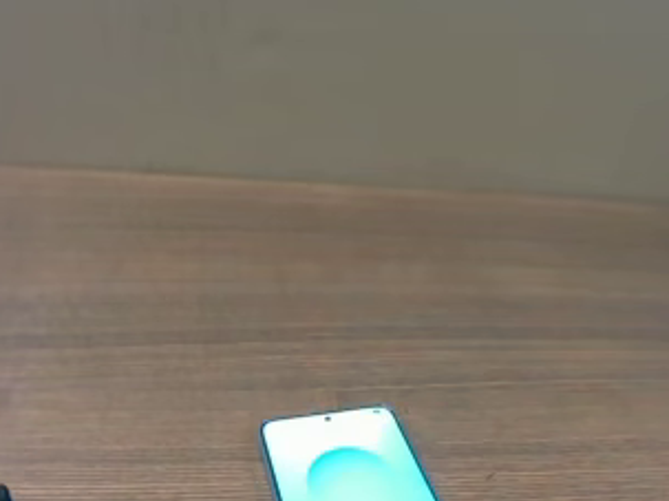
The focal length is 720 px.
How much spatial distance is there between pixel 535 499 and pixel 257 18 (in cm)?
40.7

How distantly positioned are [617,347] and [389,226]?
0.20m

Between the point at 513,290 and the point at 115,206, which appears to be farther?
the point at 115,206

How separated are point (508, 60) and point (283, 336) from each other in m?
0.33

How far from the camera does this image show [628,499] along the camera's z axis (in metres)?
0.33

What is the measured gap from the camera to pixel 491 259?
21.17 inches

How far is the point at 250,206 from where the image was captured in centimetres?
57.6

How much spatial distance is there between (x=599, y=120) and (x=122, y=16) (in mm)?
410

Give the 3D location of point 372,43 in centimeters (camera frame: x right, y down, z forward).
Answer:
(3.1, -16.7, 58.1)

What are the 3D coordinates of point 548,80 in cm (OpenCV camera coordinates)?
(18.6, -14.7, 61.3)

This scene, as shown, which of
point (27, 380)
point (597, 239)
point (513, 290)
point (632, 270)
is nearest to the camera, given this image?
point (27, 380)

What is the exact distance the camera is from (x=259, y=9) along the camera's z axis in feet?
1.84

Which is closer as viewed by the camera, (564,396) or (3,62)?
(564,396)

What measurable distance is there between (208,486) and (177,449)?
2.8 cm

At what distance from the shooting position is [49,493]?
309mm

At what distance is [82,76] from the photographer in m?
0.57

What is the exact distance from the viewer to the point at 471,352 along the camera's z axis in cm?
43.0

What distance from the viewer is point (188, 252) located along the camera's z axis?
0.50 m

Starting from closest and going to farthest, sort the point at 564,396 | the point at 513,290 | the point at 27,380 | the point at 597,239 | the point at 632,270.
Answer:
the point at 27,380, the point at 564,396, the point at 513,290, the point at 632,270, the point at 597,239

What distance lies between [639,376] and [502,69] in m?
0.29

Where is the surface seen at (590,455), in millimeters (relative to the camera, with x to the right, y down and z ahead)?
(133, 106, 359)

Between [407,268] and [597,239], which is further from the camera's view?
[597,239]

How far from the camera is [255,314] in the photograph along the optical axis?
444 millimetres
